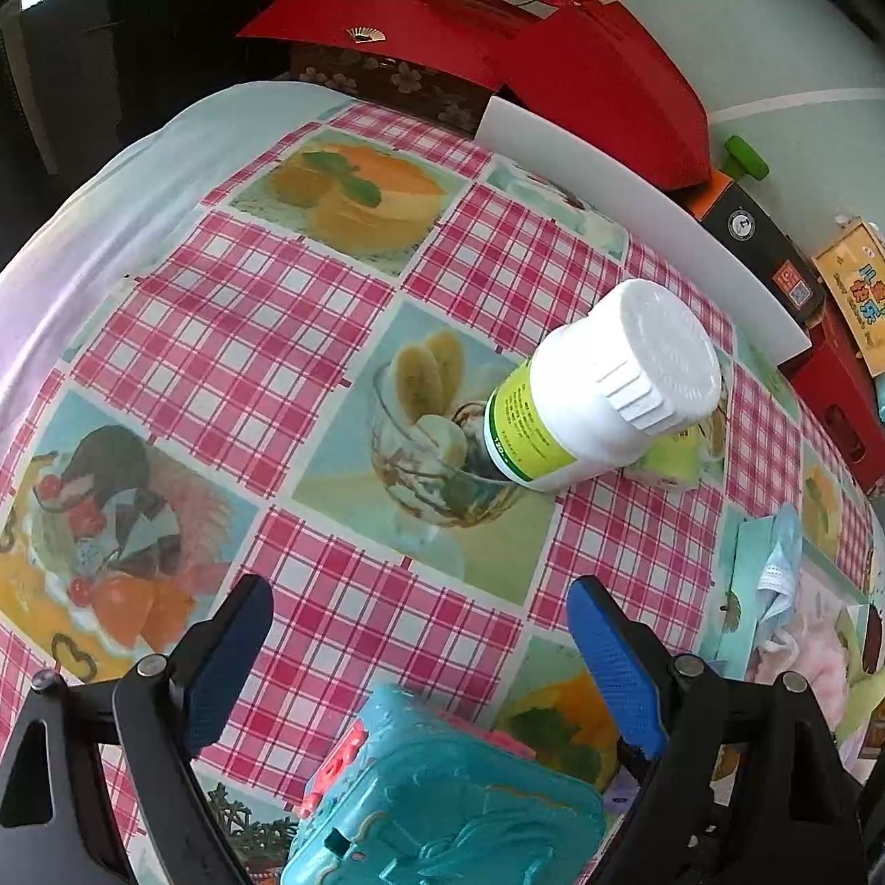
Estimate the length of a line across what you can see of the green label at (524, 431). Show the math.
True size ≈ 4.2 cm
Opposite edges: (503, 382), (544, 475)
Apparent size = √((544 − 503)² + (475 − 382)²) = 102 px
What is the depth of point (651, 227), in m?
0.294
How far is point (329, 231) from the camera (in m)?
0.205
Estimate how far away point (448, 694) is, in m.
0.165
